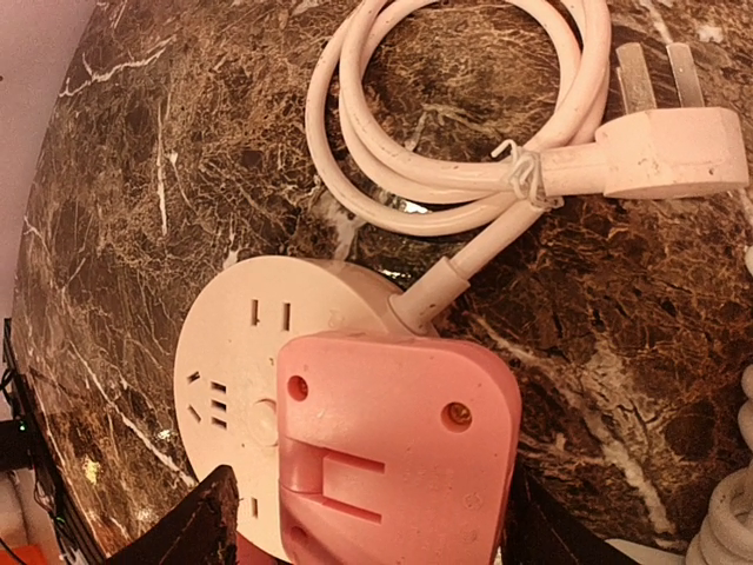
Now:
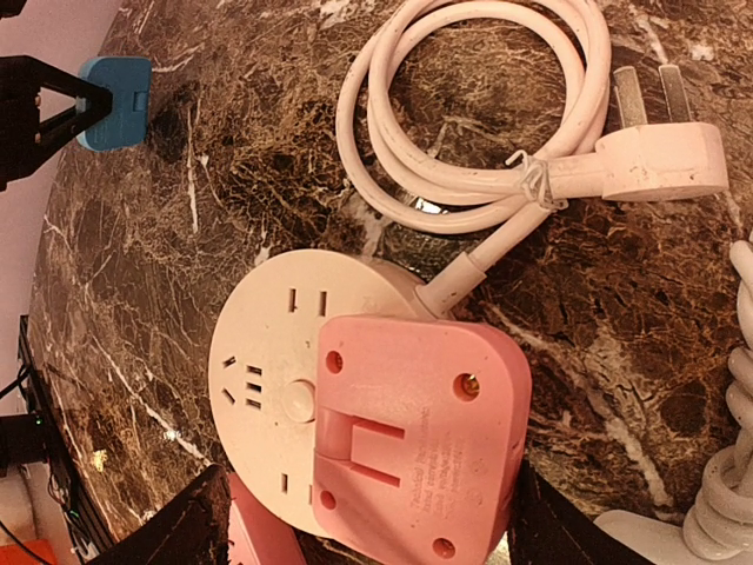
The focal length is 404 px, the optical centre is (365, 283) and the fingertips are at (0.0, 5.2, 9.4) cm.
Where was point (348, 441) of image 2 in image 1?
[318, 474]
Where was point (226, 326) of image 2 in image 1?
[189, 339]
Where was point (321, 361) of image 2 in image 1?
[282, 387]
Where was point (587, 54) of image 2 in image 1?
[584, 34]
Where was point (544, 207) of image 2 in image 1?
[535, 206]
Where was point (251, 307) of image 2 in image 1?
[213, 319]
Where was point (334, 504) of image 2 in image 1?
[306, 540]
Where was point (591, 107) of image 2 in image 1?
[589, 92]
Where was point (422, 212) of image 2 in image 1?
[399, 211]
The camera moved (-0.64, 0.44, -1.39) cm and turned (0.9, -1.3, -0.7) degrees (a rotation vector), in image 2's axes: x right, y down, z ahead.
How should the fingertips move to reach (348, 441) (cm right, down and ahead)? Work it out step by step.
In image 1: (318, 474)
Lens distortion: too large to triangulate
Depth by eye ≈ 9.8 cm
Right of the camera ≈ -0.4 cm
Down from the camera ≈ 4.0 cm
From the fingertips = (right, down, depth) - fingertips = (-0.4, 4.0, 9.8) - (0.0, 5.2, 9.4) = (-0.4, -1.2, 0.4) cm
If I closed now, would that point be between the fingertips? maybe
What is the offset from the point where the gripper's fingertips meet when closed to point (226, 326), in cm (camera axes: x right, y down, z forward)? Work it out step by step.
In image 1: (189, 339)
Lens distortion: too large to triangulate
Depth by eye ≈ 14.7 cm
Right of the camera ≈ -5.3 cm
Down from the camera ≈ 1.6 cm
From the fingertips = (right, down, depth) - fingertips = (-5.3, 1.6, 14.7) - (0.0, 5.2, 9.4) = (-5.3, -3.6, 5.3) cm
If I closed now, would that point be between the fingertips? no
